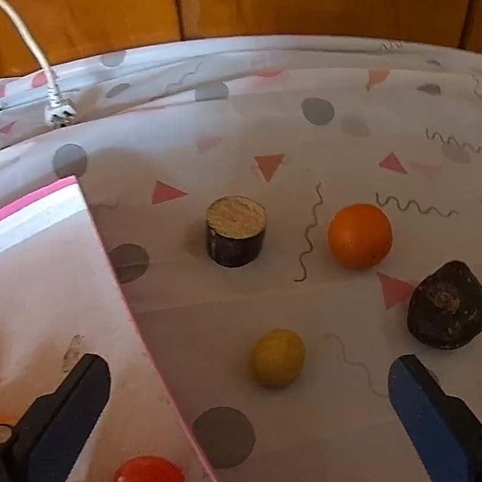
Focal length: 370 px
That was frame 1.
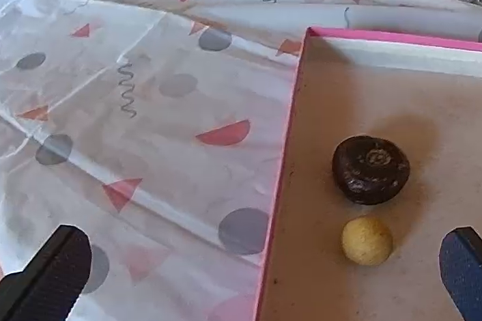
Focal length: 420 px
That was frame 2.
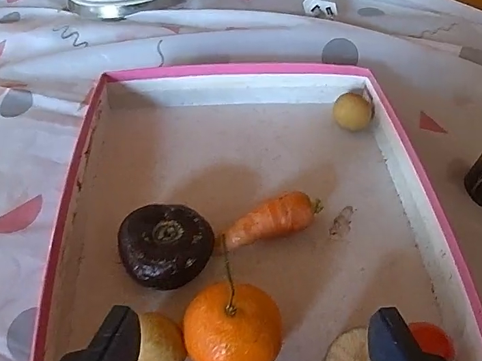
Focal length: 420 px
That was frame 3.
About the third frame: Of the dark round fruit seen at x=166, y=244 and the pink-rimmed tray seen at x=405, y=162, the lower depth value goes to the dark round fruit.
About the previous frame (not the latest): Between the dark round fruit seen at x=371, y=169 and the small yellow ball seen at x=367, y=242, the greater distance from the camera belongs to the dark round fruit.
